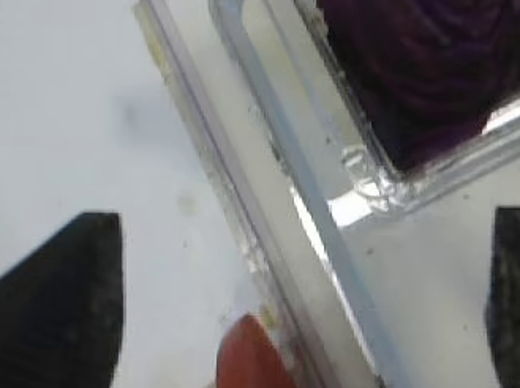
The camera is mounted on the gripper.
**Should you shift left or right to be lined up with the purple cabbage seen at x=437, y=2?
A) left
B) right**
B

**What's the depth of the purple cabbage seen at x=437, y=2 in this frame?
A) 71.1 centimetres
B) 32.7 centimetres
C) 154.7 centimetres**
B

